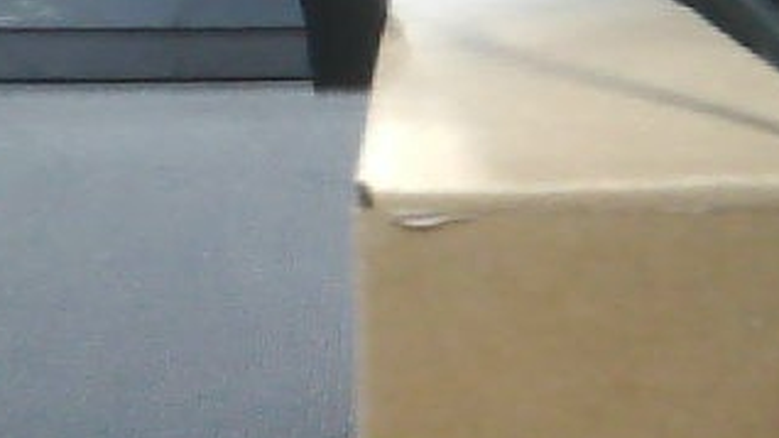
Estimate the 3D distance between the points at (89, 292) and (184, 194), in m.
0.167
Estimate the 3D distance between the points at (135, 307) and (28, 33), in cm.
51.4
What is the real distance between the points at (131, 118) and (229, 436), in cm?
57.2
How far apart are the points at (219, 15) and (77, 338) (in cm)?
51.7
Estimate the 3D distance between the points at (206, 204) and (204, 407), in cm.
27.1
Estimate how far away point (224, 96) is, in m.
0.960
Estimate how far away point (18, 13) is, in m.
0.957
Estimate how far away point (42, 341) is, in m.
0.502
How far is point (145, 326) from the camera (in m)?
0.520
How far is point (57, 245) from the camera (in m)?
0.619
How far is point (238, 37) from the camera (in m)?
0.950
